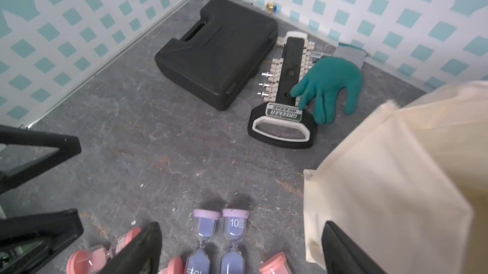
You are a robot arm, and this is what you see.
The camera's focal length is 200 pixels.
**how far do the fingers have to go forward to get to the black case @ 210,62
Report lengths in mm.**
360 mm

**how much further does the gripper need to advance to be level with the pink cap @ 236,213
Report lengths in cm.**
15.5 cm

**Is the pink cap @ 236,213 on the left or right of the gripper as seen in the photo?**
Left

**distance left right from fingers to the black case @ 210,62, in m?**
0.071 m to the left

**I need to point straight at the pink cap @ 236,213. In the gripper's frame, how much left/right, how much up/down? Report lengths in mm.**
12 mm to the left / 162 mm down

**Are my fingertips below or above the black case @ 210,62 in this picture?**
Below

